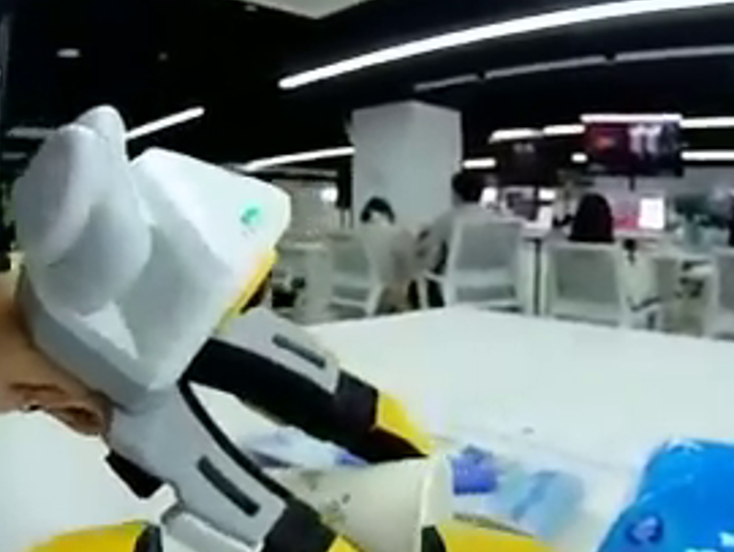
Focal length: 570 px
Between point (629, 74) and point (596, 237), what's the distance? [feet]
They're about 9.2 feet apart.
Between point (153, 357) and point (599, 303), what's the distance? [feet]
They're about 8.8 feet apart.
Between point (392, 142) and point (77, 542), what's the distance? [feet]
They're about 17.3 feet apart.
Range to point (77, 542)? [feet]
I'd estimate 0.3 feet.
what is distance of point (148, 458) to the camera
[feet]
I'd estimate 0.6 feet.
